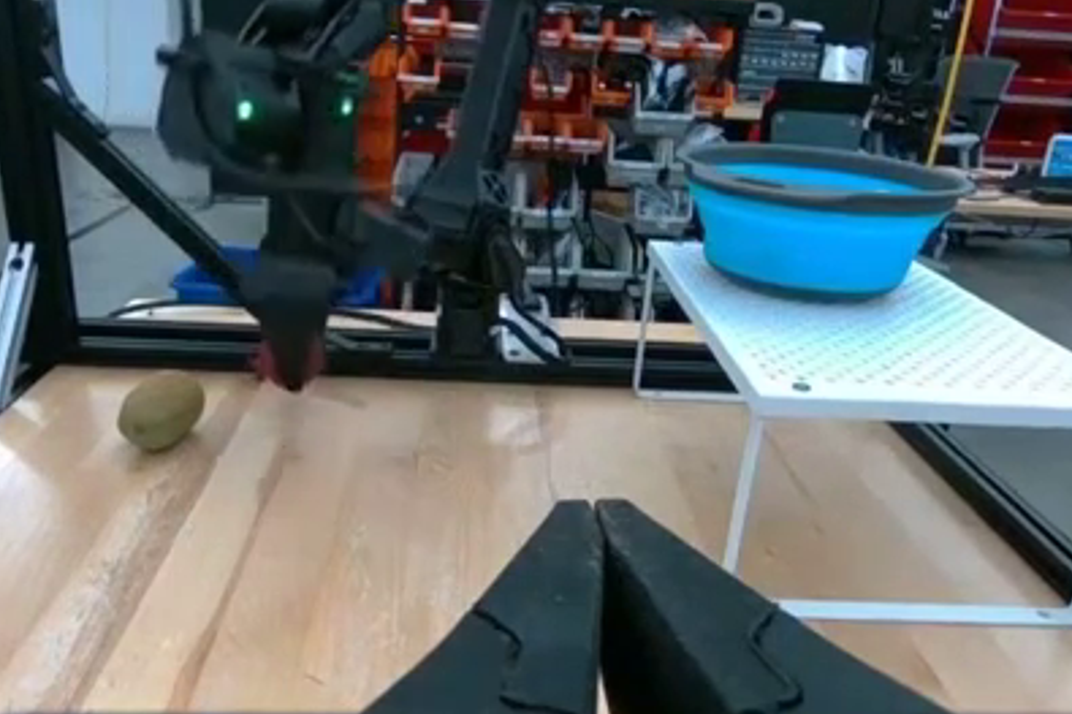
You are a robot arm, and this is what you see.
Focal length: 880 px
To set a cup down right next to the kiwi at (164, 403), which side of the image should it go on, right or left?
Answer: Left.
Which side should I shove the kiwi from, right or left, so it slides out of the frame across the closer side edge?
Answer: Right.
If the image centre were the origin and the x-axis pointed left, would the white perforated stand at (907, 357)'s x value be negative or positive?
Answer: Negative.
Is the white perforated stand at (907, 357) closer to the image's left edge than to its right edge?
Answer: No.
